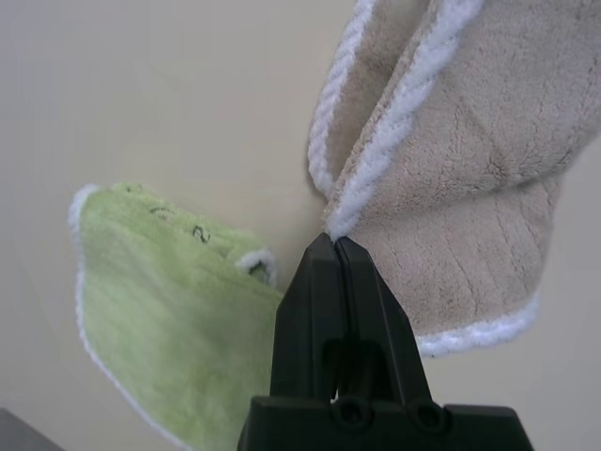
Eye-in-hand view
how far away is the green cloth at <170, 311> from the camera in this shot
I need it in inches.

8.2 in

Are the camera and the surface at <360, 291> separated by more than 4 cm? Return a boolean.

True

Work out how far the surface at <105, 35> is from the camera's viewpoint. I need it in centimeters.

22.4 cm

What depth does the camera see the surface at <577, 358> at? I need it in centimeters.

18.8 cm

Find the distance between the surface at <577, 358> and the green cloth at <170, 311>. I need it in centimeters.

21.7 cm

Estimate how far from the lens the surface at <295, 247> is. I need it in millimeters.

224 mm

